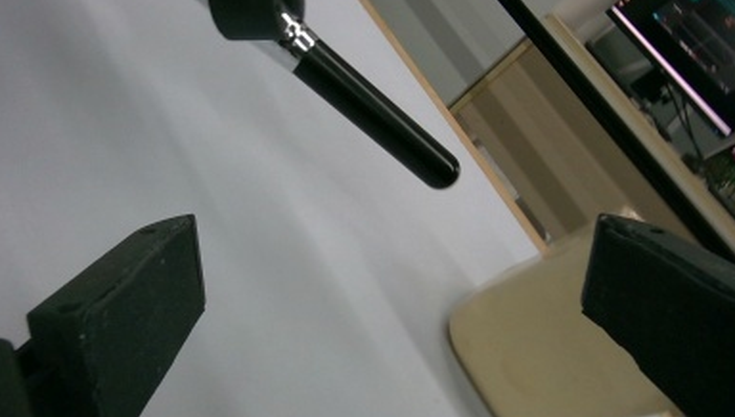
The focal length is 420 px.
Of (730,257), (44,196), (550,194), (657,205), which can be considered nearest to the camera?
(44,196)

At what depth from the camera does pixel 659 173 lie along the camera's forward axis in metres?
0.94

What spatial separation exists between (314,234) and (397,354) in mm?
74

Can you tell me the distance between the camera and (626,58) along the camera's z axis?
1780mm

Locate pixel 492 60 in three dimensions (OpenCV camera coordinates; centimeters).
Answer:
(42.2, -50.1, 140.5)

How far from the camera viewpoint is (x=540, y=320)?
201 mm

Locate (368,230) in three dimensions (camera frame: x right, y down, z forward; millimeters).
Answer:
(0, 13, 252)

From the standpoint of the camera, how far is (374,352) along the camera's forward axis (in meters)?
0.20

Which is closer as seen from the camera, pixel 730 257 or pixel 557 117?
pixel 730 257

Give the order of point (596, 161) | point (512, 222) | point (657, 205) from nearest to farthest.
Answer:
point (512, 222) → point (657, 205) → point (596, 161)

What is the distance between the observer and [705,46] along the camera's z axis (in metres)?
1.41

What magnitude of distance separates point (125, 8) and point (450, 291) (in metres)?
0.25

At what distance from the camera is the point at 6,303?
0.385 feet

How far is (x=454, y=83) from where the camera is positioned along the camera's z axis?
4.900 feet

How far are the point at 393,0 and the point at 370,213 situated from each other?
1553 millimetres

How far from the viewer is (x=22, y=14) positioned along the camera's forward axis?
0.571ft

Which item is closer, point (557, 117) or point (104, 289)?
point (104, 289)

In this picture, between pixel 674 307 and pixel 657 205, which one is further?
pixel 657 205

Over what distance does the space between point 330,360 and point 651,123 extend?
4.747 feet

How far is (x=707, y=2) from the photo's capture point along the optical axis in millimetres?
1391

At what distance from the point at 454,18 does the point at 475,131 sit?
0.40m

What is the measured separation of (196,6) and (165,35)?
49mm

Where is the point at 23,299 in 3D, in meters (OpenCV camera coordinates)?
(-0.102, 0.027, 0.120)
